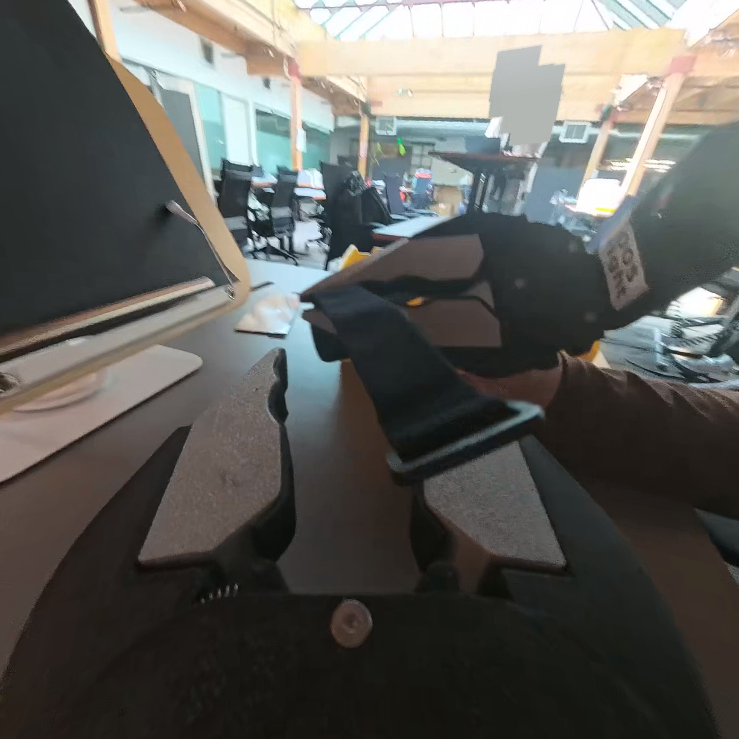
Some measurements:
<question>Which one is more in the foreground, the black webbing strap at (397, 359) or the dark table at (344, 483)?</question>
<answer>The black webbing strap</answer>
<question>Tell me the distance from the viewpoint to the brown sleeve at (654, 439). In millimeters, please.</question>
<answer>About 262 mm</answer>
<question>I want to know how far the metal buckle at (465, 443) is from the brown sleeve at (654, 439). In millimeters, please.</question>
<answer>About 275 mm</answer>
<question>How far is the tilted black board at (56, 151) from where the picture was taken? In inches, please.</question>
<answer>About 9.4 in</answer>
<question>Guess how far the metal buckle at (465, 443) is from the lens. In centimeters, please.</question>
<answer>About 6.9 cm</answer>
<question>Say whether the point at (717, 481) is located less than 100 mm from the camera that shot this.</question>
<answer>Nope</answer>
